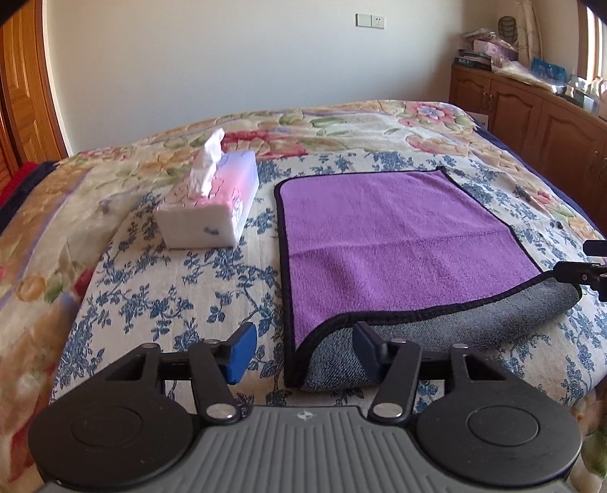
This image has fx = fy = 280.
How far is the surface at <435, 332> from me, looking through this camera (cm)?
17.7cm
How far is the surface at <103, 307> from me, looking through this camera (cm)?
22.8cm
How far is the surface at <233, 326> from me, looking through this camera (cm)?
21.4cm
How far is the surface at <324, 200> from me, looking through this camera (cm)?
35.0cm
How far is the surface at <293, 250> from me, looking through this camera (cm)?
27.4cm
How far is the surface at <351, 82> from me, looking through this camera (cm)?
134.7cm
